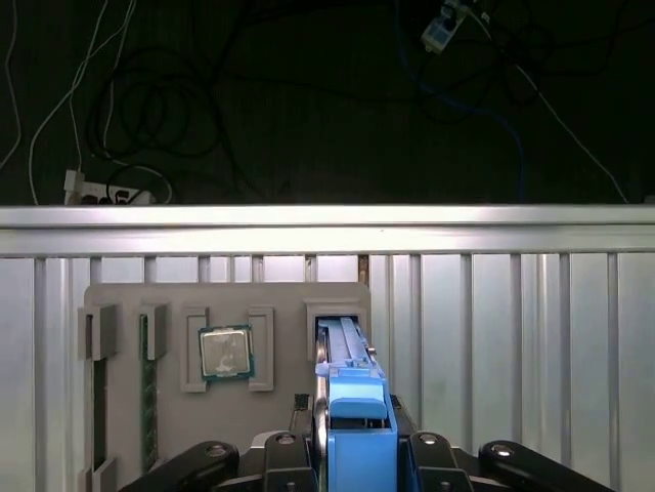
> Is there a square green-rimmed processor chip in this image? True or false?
true
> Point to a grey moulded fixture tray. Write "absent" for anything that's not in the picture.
(277, 297)
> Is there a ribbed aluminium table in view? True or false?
true
